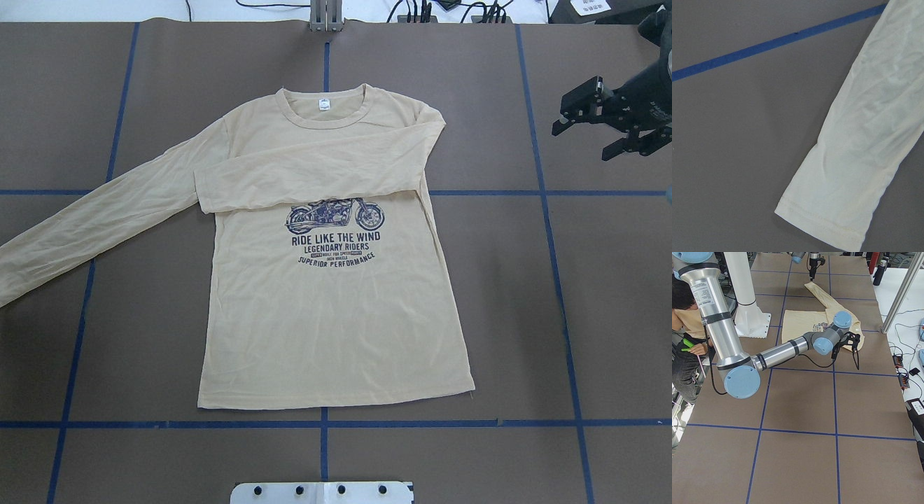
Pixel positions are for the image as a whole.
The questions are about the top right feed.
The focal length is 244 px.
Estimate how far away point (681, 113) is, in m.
0.211
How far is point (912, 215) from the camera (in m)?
0.233
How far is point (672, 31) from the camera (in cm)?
21.2
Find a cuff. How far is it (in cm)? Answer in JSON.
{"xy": [825, 222], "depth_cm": 21.7}
